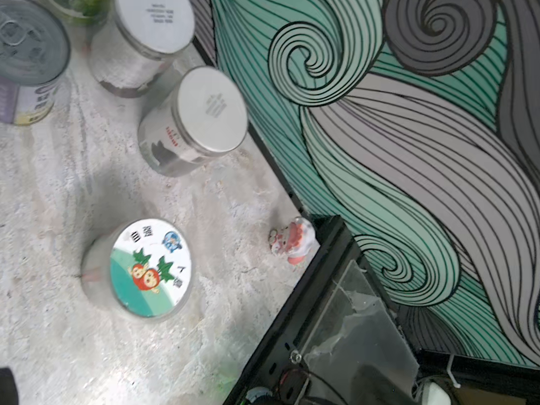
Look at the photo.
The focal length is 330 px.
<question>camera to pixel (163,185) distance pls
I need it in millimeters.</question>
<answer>Approx. 372 mm.</answer>
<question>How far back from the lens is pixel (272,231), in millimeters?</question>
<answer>Approx. 481 mm.</answer>
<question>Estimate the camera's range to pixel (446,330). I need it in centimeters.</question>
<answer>Approx. 63.9 cm.</answer>
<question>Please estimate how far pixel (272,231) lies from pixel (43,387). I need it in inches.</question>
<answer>Approx. 12.5 in.</answer>
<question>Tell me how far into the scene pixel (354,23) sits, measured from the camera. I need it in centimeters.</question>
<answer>Approx. 41.9 cm.</answer>
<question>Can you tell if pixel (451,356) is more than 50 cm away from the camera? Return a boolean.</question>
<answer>True</answer>
